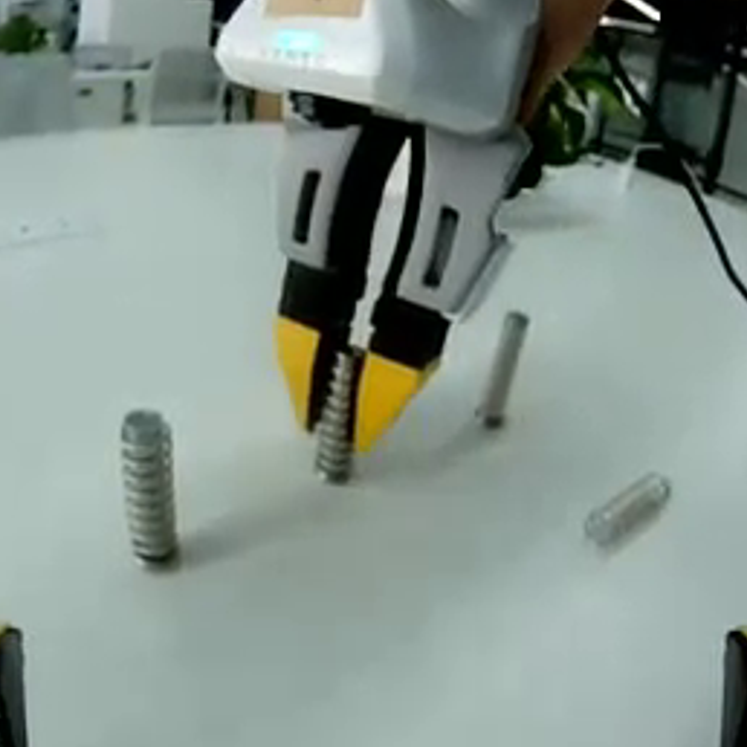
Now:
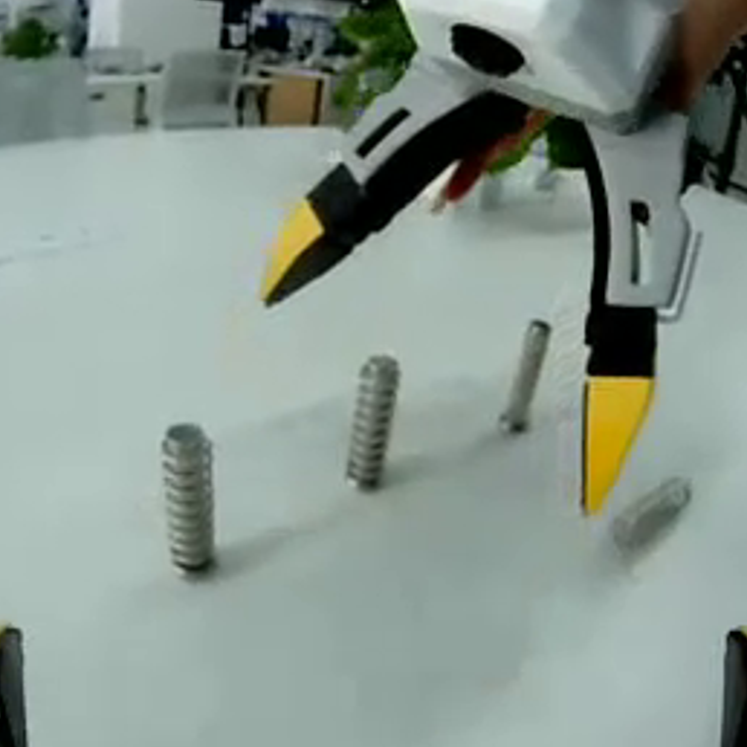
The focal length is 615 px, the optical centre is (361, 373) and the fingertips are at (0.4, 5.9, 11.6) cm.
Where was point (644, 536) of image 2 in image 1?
[622, 531]
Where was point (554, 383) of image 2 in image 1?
[532, 377]
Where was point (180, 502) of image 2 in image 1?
[140, 490]
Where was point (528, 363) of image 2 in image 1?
[504, 356]
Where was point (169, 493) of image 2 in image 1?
[128, 481]
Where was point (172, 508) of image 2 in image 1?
[131, 496]
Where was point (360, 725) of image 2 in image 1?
[330, 721]
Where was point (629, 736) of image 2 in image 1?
[612, 734]
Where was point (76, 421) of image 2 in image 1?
[48, 411]
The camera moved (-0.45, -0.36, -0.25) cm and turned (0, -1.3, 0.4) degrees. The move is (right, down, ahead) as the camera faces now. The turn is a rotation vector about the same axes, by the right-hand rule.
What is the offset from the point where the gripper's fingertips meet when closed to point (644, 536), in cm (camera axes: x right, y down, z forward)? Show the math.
In image 1: (622, 531)
Lens distortion: too large to triangulate
Depth by eye ≈ 23.9 cm
Right of the camera ≈ 12.2 cm
Down from the camera ≈ 7.0 cm
From the fingertips = (right, down, depth) - fingertips = (12.2, 7.0, 23.9) - (0.4, 5.9, 11.6) = (11.8, 1.1, 12.3) cm
Between the fingers? no
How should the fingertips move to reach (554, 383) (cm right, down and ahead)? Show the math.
In image 1: (532, 377)
Lens distortion: small
With the camera's turn undone = (532, 377) rotated by (0, 1.3, -0.4) degrees = (547, 376)
Disparity in x = 547 - 554 = -7 px, too small to triangulate
Depth by eye ≈ 35.6 cm
Right of the camera ≈ 11.6 cm
Down from the camera ≈ 0.6 cm
From the fingertips = (right, down, depth) - fingertips = (11.6, 0.6, 35.6) - (0.4, 5.9, 11.6) = (11.2, -5.3, 24.0) cm
Between the fingers? no
